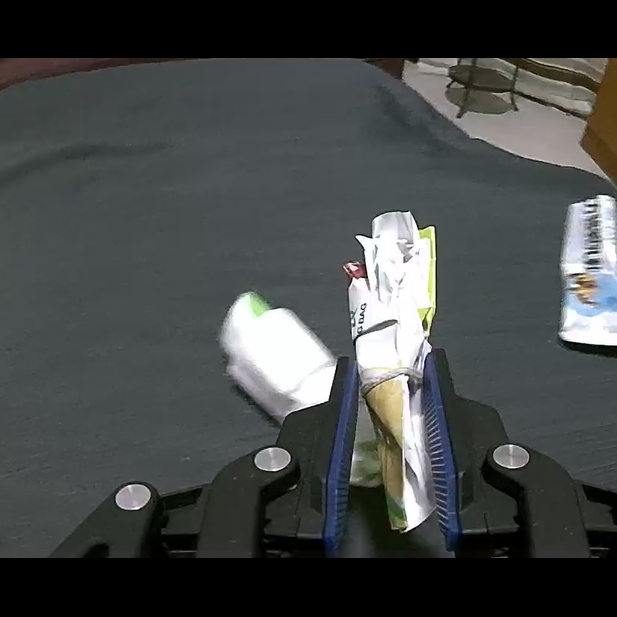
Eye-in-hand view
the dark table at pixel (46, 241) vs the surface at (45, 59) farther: The surface at (45, 59)
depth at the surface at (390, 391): 11.3 cm
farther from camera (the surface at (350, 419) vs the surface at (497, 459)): The surface at (350, 419)
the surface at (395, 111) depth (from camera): 39.3 cm
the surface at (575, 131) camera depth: 157.7 cm
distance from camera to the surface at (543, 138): 150.9 cm
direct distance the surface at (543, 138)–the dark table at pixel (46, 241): 175.6 cm
